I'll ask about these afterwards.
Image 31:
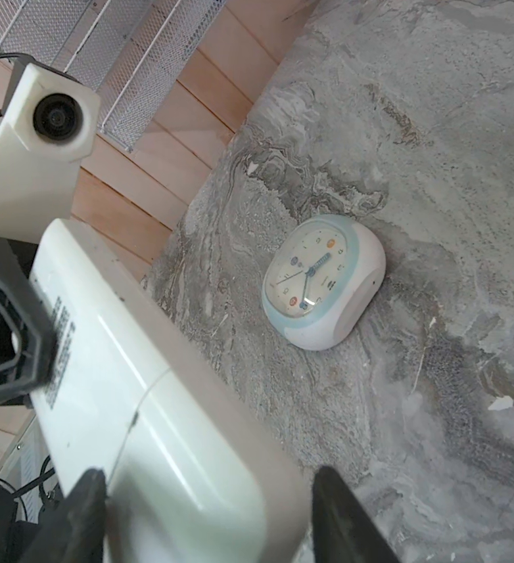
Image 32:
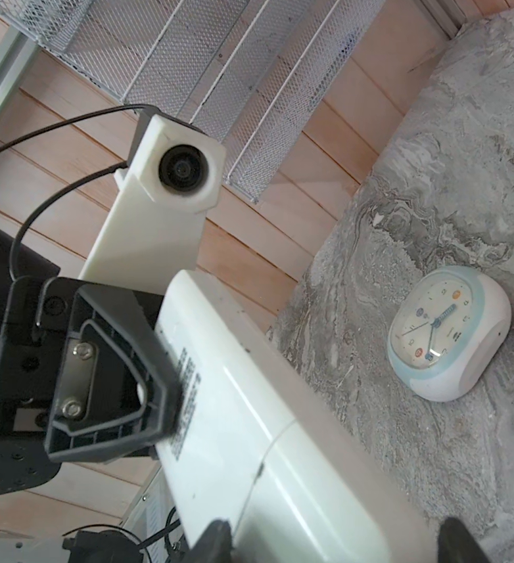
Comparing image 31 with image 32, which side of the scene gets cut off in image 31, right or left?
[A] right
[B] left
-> B
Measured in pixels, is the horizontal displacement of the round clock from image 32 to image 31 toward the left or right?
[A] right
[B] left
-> B
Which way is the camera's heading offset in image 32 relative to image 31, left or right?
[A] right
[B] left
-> B
